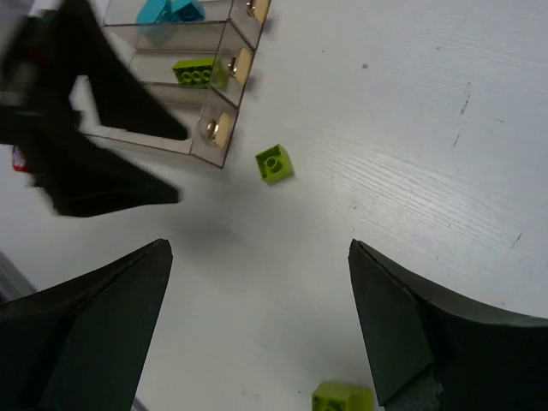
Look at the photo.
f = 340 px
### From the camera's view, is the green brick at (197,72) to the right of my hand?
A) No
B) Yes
A)

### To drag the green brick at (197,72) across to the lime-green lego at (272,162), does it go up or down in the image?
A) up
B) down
B)

